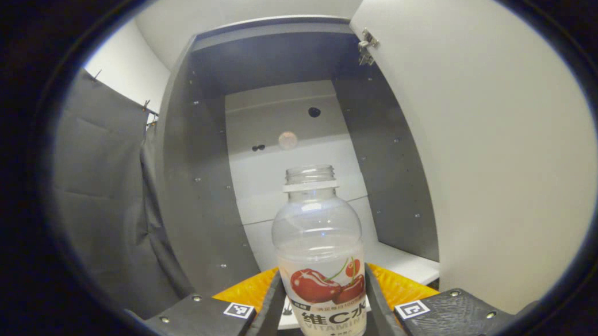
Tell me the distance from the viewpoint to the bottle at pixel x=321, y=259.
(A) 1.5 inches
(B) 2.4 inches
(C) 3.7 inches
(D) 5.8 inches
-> C
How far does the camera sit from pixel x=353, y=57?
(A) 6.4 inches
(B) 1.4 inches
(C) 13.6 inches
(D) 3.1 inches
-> C
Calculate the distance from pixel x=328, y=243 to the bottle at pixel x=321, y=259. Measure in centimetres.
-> 1.2 centimetres.
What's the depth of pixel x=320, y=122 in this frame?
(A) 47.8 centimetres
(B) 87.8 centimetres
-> A
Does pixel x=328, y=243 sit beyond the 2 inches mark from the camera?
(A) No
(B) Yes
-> B
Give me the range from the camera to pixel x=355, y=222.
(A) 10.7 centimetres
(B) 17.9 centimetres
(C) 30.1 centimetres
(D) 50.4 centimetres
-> A
